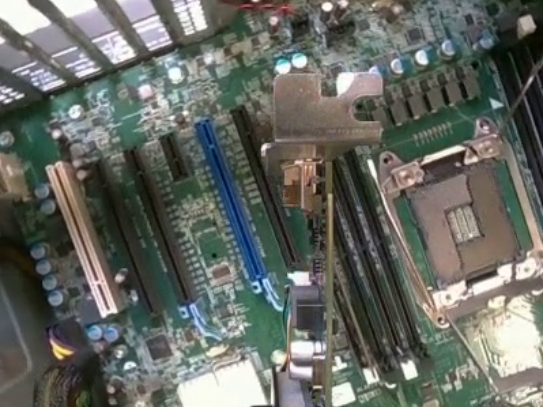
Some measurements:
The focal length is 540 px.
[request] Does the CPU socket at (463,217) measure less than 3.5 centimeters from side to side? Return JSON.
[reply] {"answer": false}
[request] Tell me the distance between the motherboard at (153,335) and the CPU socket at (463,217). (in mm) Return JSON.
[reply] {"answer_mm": 184}
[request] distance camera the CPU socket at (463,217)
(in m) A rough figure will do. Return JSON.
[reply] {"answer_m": 0.29}
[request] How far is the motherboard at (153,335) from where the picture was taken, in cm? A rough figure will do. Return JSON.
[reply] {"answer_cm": 30}
